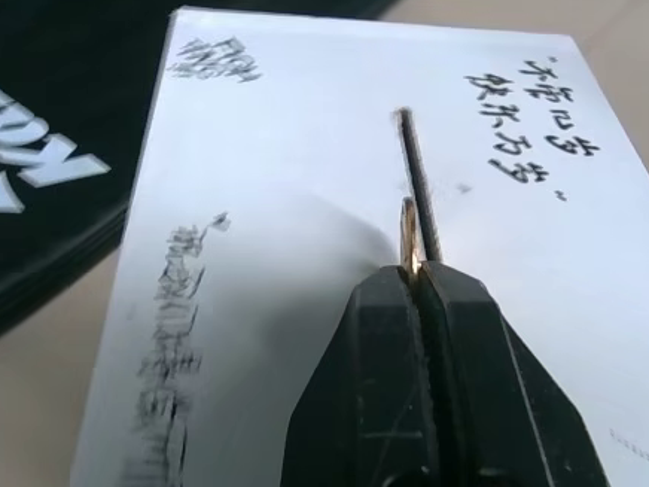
Please report the distance between the lens and the gold coin at column 408, row 239. Maybe 11.5 cm.
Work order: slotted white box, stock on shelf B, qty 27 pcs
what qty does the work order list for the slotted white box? The work order lists 27 pcs.
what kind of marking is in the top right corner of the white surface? handwritten Chinese characters
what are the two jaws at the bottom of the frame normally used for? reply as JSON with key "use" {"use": "gripping and holding objects"}
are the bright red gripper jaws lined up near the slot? The jaws near the slot are black, not bright red.
